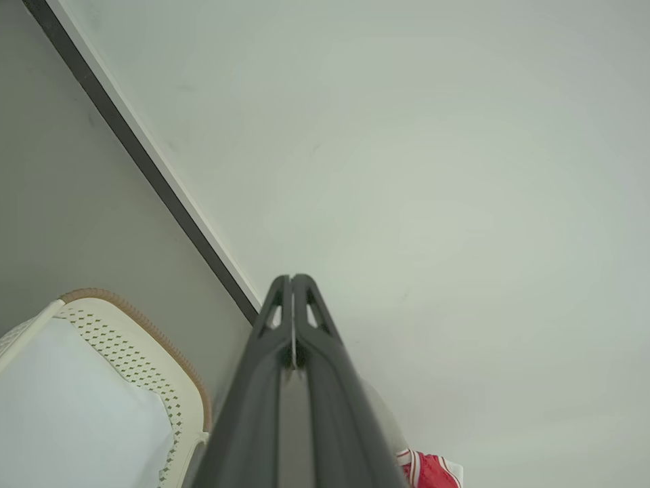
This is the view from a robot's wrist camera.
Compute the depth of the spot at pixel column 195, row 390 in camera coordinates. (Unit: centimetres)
Estimated at 47.5 centimetres.
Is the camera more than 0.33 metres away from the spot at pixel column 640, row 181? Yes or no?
yes
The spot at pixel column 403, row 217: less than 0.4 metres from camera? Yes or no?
no
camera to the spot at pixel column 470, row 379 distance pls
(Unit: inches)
Looks like 39.6 inches.
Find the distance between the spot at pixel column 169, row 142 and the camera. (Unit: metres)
I'd say 0.662 metres.
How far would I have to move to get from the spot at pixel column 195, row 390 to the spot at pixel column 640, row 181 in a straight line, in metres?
My estimate is 0.884 metres.
